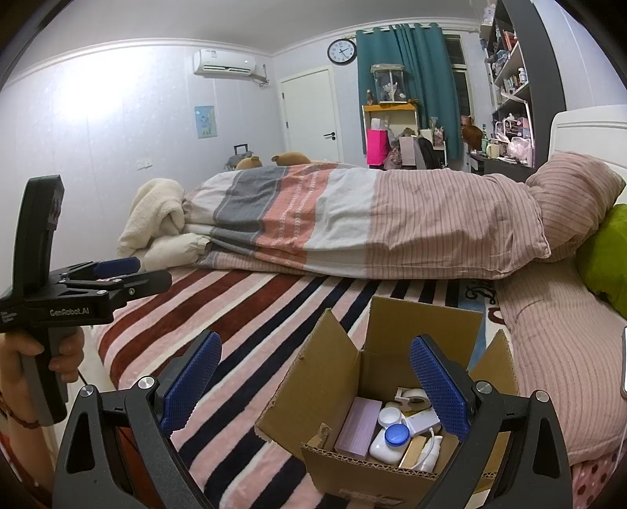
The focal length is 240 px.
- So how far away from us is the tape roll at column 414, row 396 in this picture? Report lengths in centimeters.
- Around 24 cm.
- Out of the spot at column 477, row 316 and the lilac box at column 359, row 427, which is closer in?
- The spot at column 477, row 316 is closest.
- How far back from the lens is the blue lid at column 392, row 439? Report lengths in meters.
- Close to 0.21 m.
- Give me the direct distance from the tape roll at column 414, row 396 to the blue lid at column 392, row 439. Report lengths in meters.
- That's roughly 0.06 m.
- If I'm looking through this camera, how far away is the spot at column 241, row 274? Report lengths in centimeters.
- It's about 69 cm away.
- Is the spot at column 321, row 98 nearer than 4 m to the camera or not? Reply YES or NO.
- YES
